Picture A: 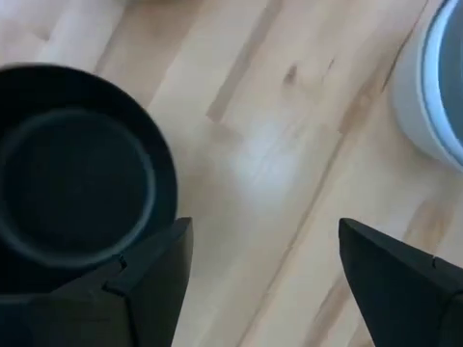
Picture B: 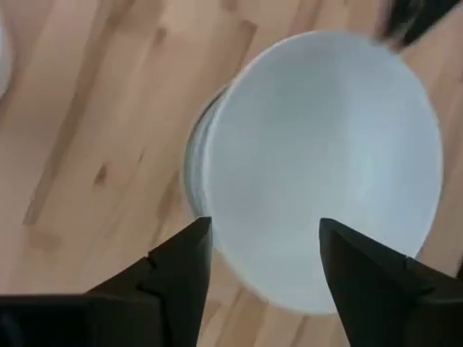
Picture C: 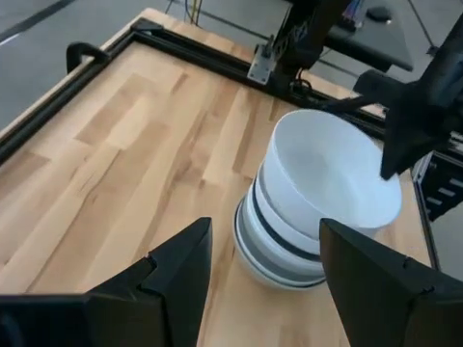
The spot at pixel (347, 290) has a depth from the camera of 8.3 cm.
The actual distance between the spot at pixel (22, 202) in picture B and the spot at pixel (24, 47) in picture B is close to 13.8 cm.
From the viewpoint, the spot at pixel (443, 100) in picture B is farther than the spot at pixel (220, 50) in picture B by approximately 5.6 cm.
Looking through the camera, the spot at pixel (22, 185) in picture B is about 28.7 cm away.
